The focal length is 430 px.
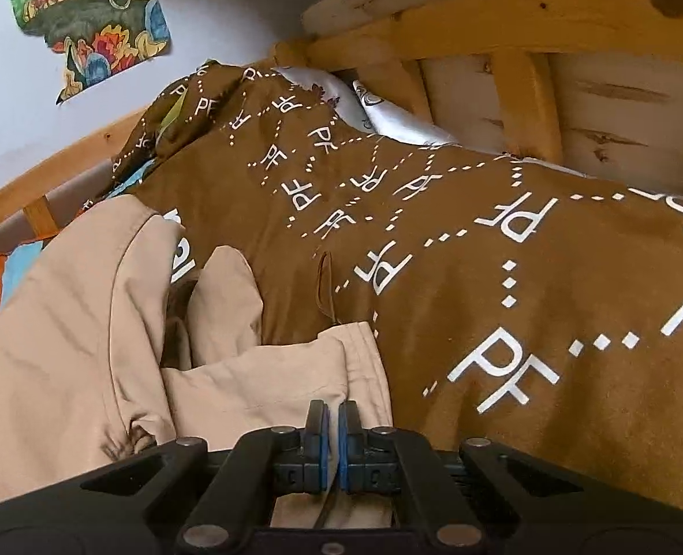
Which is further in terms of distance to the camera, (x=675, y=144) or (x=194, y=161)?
(x=194, y=161)

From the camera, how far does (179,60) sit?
68.0 centimetres

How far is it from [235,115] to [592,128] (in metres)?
0.420

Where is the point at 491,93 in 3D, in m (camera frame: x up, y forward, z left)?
(0.169, 0.349, -0.135)

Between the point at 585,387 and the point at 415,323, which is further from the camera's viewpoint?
the point at 415,323

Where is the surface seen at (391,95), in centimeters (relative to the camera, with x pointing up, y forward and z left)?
(21.8, 47.9, -6.0)

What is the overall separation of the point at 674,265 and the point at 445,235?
106 millimetres

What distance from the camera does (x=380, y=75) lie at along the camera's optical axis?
0.483 metres

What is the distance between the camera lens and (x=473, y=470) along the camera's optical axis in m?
0.076

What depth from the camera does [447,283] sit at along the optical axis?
174 millimetres

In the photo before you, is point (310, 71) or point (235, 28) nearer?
point (310, 71)

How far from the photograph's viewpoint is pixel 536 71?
0.273m

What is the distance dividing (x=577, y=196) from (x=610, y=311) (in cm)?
6.4

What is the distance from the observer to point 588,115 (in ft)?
0.878

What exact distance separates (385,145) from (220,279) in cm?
19.3

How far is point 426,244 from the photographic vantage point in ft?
0.661

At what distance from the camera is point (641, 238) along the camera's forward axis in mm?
123
